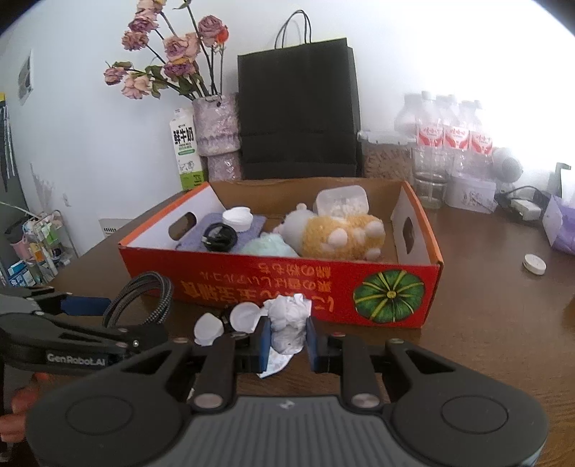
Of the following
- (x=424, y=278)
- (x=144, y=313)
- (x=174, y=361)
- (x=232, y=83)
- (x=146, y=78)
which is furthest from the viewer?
(x=232, y=83)

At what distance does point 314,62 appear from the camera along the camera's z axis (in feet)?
1.374

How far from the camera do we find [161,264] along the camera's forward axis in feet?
0.829

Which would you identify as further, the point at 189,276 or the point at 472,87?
the point at 472,87

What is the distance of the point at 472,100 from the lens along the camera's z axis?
412 mm

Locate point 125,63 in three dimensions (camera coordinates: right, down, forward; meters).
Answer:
(-0.429, -0.517, 0.459)

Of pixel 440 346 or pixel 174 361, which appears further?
pixel 440 346

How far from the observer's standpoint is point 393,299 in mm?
205

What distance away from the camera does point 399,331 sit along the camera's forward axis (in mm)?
220

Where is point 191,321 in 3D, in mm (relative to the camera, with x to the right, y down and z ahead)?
(-100, 64, 256)

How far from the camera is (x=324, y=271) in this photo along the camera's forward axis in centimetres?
20.6

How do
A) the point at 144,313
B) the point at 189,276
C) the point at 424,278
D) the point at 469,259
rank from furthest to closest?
the point at 469,259, the point at 144,313, the point at 189,276, the point at 424,278

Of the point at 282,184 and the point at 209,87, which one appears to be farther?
the point at 209,87

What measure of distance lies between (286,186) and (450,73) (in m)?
0.466

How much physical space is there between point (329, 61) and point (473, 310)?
47.9cm

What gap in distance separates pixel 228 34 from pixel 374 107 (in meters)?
0.356

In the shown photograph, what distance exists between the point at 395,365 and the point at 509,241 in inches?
16.55

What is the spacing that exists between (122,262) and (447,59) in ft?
2.530

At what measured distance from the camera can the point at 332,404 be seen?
0.178 ft

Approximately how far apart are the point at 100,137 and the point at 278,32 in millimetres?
863

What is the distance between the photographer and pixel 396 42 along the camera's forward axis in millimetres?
409

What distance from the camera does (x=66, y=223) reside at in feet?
4.282

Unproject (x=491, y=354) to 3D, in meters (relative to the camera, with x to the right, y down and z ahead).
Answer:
(0.182, 0.085, 0.177)
